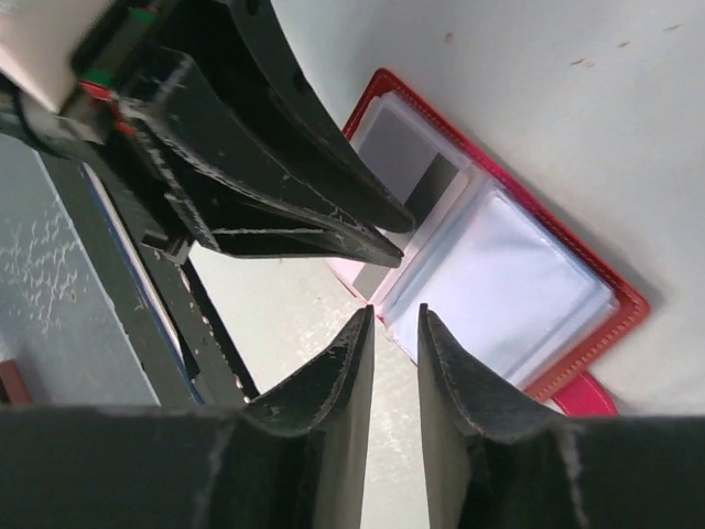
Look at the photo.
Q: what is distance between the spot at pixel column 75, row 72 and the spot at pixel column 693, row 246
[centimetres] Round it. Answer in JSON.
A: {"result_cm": 20}
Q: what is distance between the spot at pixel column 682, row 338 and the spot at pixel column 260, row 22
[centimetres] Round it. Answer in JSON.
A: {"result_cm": 19}
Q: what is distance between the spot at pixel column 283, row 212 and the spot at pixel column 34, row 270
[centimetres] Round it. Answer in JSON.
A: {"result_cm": 49}
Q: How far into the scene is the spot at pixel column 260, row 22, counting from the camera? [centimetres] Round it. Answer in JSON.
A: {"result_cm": 15}
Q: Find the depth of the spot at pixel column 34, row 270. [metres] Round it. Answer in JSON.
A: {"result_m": 0.56}
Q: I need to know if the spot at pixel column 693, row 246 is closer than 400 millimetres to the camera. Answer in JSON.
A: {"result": true}
